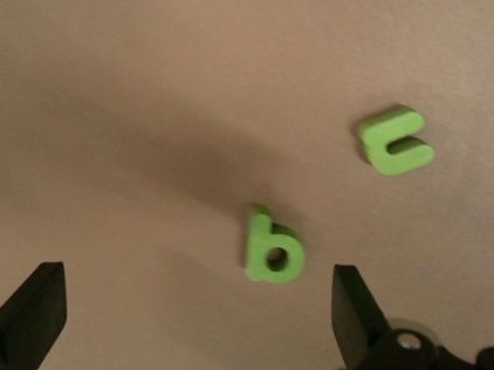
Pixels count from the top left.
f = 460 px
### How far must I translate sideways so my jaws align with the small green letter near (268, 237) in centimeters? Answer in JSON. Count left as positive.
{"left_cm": -2.8}

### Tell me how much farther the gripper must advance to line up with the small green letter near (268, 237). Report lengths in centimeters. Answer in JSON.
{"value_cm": 2.7}

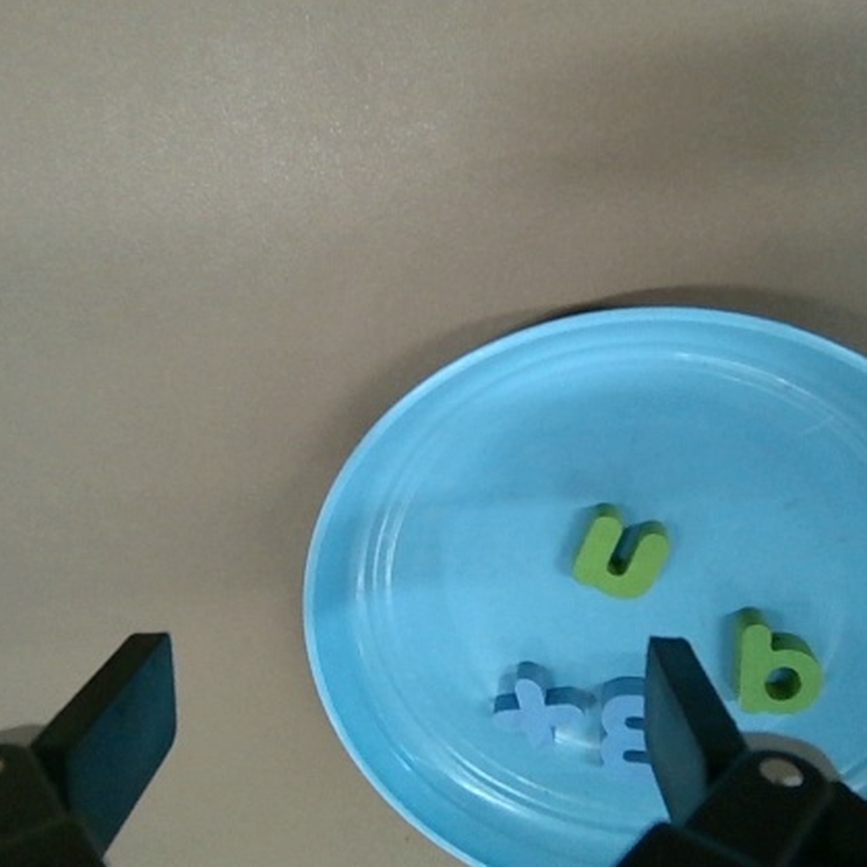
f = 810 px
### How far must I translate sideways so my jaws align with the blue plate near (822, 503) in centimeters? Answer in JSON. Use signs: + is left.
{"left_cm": -11.3}

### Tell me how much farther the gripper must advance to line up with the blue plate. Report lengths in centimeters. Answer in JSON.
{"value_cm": 6.5}

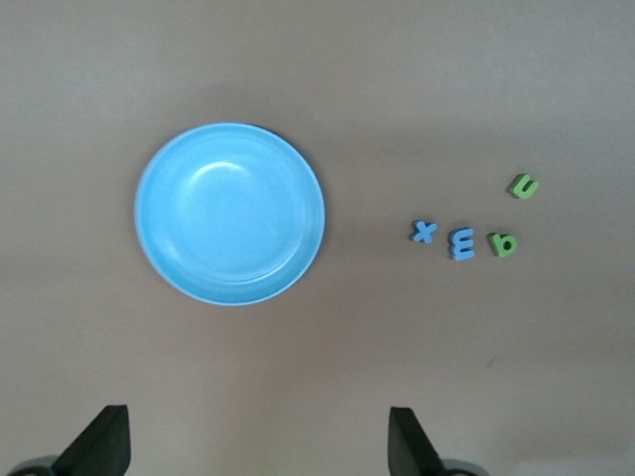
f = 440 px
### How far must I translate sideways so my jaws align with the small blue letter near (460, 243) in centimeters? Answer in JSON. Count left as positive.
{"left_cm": -21.5}

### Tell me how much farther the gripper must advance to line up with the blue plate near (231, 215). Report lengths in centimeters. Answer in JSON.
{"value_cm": 33.5}

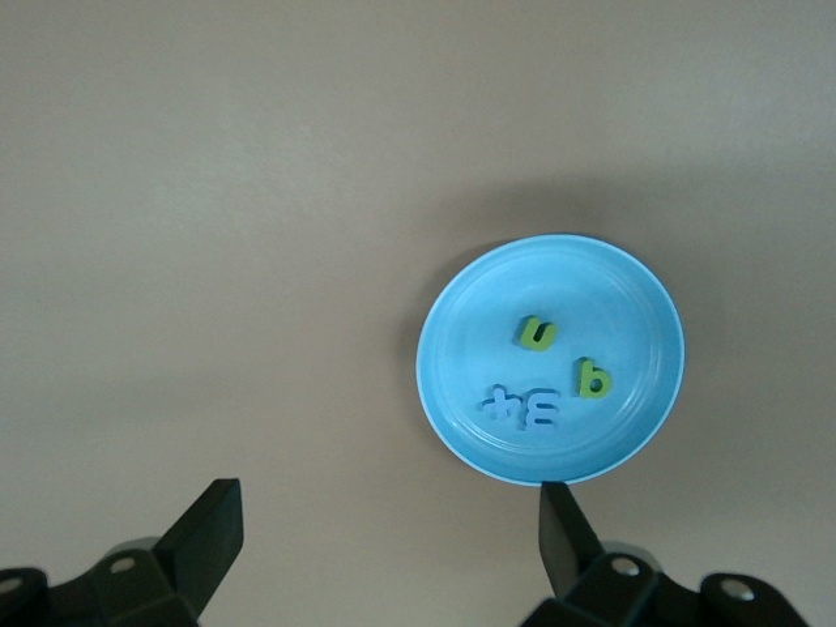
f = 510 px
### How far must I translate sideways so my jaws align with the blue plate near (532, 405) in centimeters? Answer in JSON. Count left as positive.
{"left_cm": -9.7}

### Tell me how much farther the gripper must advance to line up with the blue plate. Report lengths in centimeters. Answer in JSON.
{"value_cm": 23.4}

